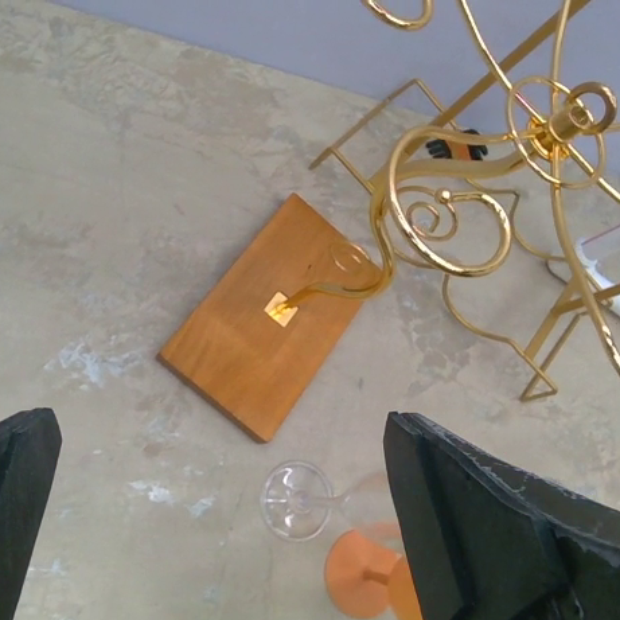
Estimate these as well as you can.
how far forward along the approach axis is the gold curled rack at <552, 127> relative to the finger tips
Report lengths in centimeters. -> 15.6 centimetres along the approach axis.
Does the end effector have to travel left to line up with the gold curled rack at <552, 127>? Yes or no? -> No.
